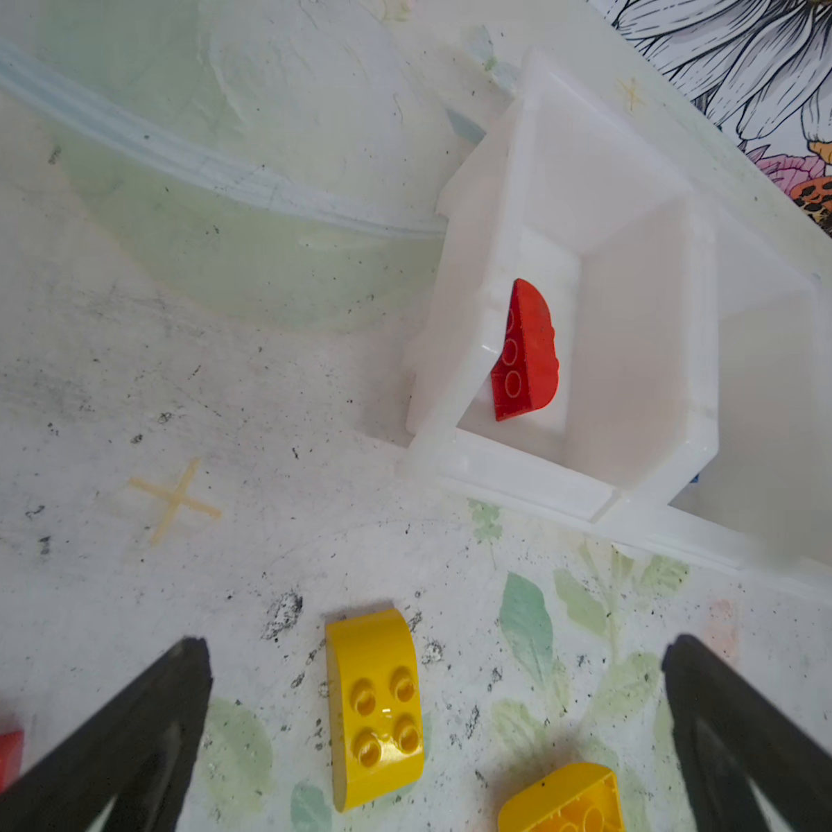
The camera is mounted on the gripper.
[request] After turning the printed photo 180 degrees, which side of the red block near <523, 374> is the yellow brick near <370, 645> on, left or right?
1. left
2. right
[reply] 2. right
[request] If the red block near <523, 374> is to end up where the yellow brick near <370, 645> is now, must it go right or left in the camera view?
1. left
2. right
[reply] 1. left
[request] Once the picture is rotated 180 degrees, which would have the larger top-origin y pixel value, the yellow brick near <370, 645> or the red block near <523, 374>?
1. the yellow brick
2. the red block
[reply] 2. the red block
